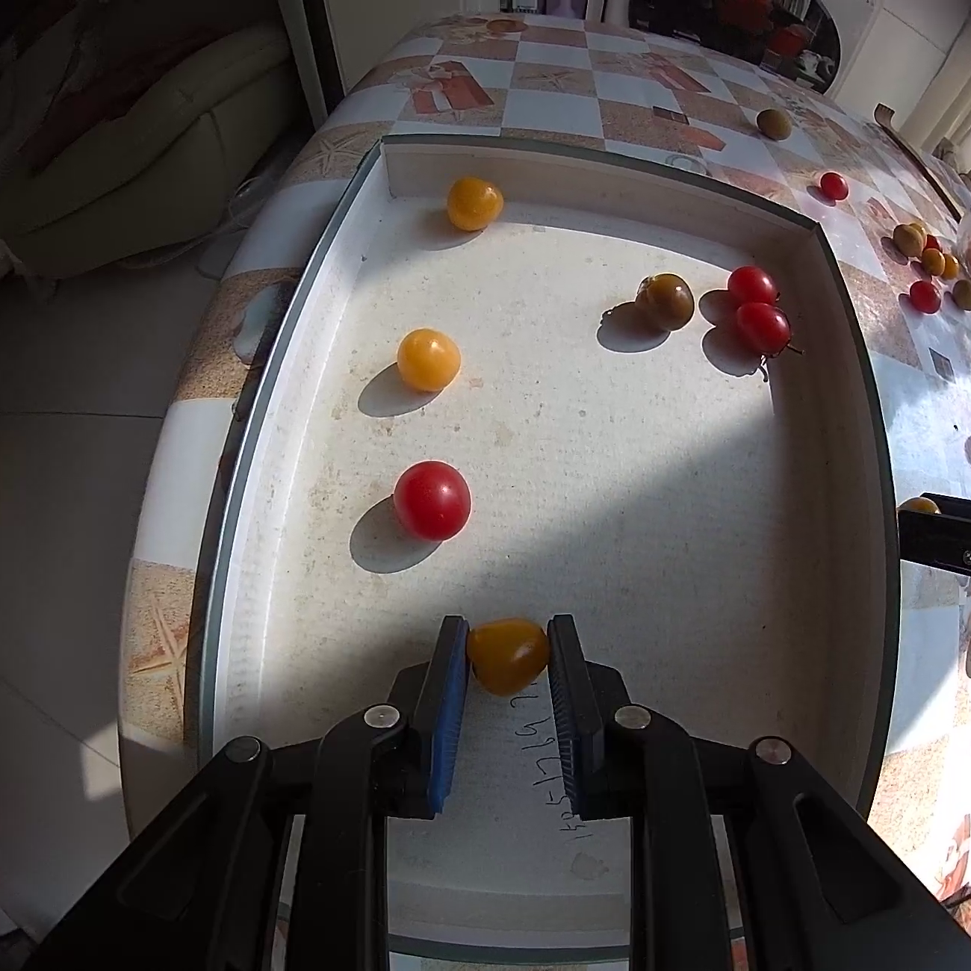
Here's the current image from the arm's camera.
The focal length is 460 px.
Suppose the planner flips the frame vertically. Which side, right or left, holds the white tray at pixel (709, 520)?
right

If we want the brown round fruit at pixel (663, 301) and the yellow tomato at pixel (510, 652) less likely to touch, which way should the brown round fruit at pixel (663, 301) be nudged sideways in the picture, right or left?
right

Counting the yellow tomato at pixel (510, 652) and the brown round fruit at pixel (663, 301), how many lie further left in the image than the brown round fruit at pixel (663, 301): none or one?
one

